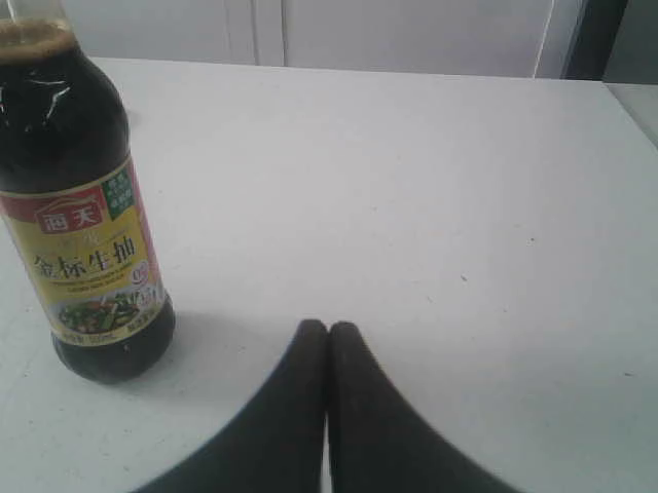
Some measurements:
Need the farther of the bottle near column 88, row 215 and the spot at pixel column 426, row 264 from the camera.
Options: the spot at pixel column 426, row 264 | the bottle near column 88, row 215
the spot at pixel column 426, row 264
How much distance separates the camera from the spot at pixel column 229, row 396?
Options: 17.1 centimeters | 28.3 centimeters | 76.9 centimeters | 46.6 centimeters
28.3 centimeters
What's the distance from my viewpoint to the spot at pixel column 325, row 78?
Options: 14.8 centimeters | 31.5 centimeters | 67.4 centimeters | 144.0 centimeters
67.4 centimeters
